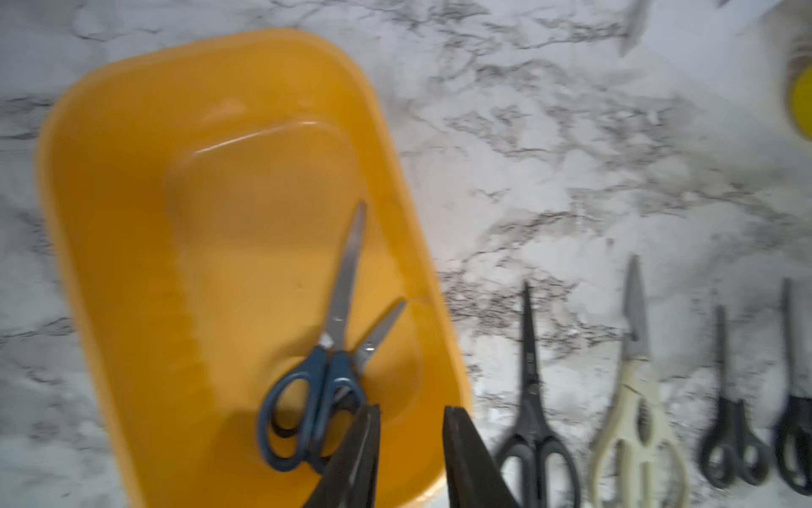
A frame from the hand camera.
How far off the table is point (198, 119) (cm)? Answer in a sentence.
Its height is 1.5 cm.
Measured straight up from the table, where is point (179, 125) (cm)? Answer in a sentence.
Its height is 1.6 cm.
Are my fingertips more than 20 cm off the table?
no
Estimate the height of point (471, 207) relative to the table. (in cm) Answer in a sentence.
It's 0.0 cm up.
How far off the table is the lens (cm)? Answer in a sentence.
The camera is at 21.4 cm.
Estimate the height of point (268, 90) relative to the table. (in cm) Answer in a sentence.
It's 2.2 cm up.
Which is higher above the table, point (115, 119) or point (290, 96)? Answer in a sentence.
Point (115, 119) is higher.
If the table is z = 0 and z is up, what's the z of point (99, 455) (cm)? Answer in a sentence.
It's 0.0 cm up.
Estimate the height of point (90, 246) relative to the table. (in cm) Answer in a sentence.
Its height is 4.6 cm.
